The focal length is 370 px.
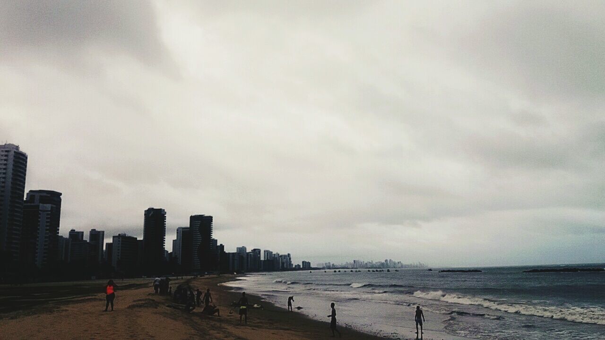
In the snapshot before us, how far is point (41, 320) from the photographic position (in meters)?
21.5

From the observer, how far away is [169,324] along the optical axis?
21.7 meters

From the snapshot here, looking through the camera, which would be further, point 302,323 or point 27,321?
point 302,323

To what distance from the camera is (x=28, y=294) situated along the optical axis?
52.6 meters

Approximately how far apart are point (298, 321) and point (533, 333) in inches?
718

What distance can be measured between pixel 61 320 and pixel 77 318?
0.94 metres

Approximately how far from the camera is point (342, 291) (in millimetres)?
76062

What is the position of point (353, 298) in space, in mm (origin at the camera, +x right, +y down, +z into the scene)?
(8191, 20497, 59312)

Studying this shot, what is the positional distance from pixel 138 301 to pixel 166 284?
13743 mm

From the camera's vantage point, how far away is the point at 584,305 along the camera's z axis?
45281 mm

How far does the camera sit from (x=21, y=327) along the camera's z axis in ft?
62.7

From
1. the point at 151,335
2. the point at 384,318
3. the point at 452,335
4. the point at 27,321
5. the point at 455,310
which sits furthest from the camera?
the point at 455,310

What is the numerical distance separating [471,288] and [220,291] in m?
50.7

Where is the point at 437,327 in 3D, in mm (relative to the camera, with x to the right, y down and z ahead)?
(11163, 12955, 30609)

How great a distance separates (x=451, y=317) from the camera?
3678 cm

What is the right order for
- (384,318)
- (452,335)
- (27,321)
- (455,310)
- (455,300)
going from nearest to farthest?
(27,321) < (452,335) < (384,318) < (455,310) < (455,300)

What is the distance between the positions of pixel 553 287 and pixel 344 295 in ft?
142

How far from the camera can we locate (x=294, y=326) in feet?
96.3

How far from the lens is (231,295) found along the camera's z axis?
61.4m

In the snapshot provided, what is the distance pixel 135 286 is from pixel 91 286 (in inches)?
394

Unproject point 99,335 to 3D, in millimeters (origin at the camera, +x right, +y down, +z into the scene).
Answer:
(-9281, 7591, 17016)

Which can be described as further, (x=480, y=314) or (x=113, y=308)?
(x=480, y=314)

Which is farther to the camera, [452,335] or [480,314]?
[480,314]
